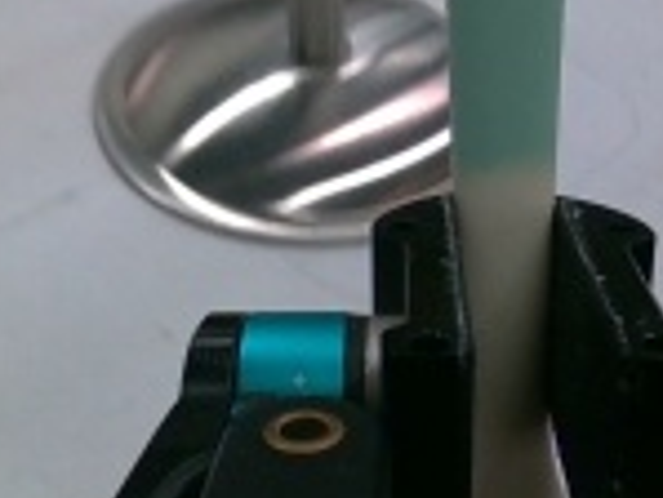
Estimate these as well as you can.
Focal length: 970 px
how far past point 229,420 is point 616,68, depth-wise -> 28.1 centimetres
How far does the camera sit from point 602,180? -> 31.4 centimetres
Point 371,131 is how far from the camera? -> 32.1 centimetres
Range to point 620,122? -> 33.5 centimetres
